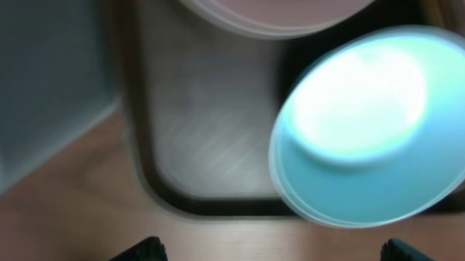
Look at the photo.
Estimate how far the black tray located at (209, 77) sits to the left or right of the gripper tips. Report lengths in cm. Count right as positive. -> -3.7
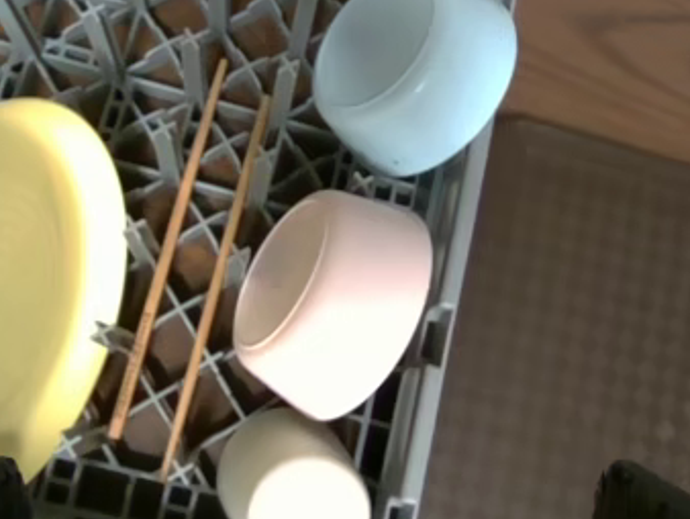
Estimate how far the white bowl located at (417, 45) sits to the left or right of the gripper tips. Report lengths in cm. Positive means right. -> +5.7
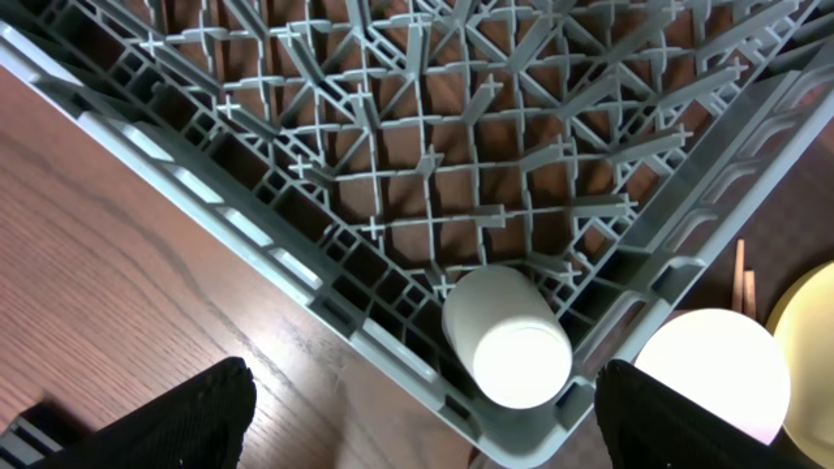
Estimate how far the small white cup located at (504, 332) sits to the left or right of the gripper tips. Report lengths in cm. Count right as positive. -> +4.7
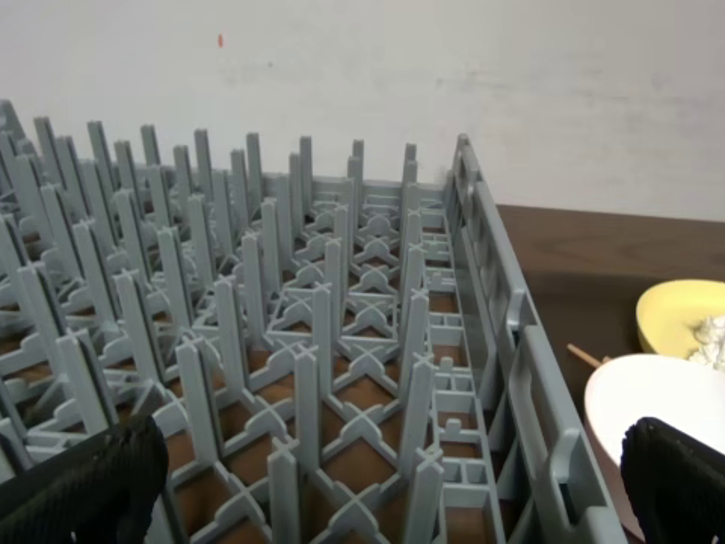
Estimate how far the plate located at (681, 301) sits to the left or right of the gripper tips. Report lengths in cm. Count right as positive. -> +25.4
